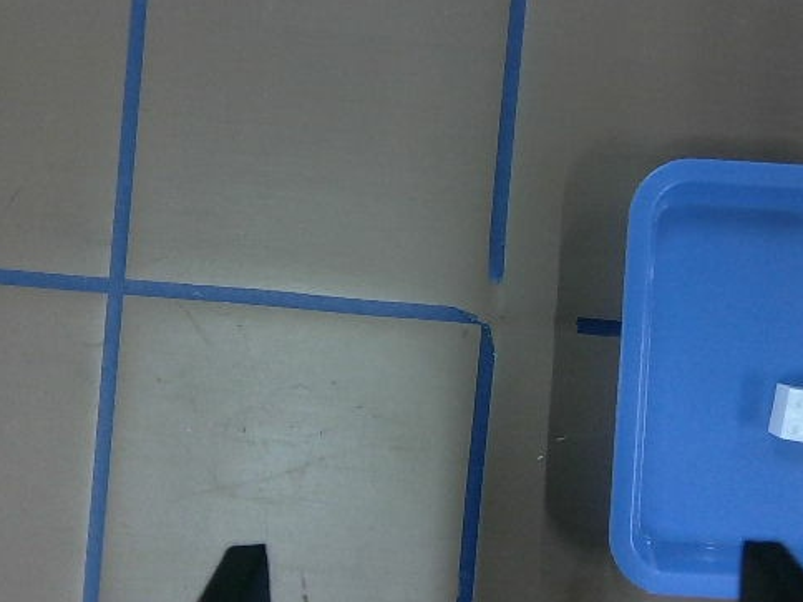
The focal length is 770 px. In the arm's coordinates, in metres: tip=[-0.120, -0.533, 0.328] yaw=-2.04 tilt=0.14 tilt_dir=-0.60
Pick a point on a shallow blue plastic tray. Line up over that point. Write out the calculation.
Shallow blue plastic tray: pixel (773, 272)
Spot straight below the gripper: (464, 375)
Offset right in the picture ≈ 0.200 m
Offset up in the picture ≈ 0.062 m
Picture right, in the arm's axes = (cos(yaw), sin(yaw)) = (cos(-2.04), sin(-2.04)) = (-0.452, -0.892)
Picture up, in the arm's axes = (-sin(yaw), cos(yaw)) = (0.892, -0.452)
Move = offset right × picture right + offset up × picture up = 0.200 × (-0.452, -0.892) + 0.062 × (0.892, -0.452) = (-0.035, -0.206) m
Target = tip + move = (-0.120, -0.533) + (-0.035, -0.206) = (-0.155, -0.739) m
Distance to move = √((-0.035)² + (-0.206)²) = 0.209 m
Lined up to begin with (within 0.02 m)? 0.209 ≥ 0.02, so no
